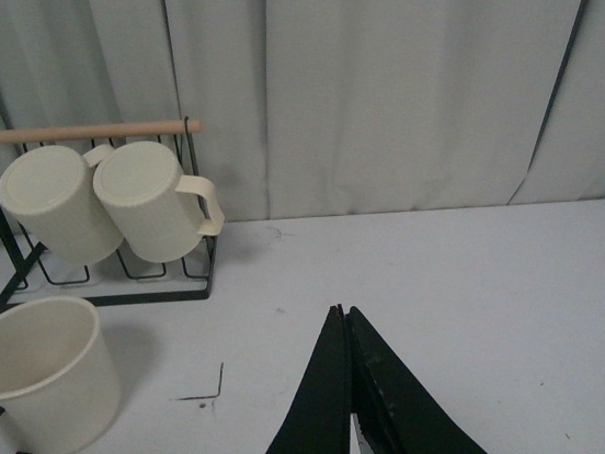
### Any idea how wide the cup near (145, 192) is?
about 80mm

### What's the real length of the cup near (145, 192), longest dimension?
about 120mm

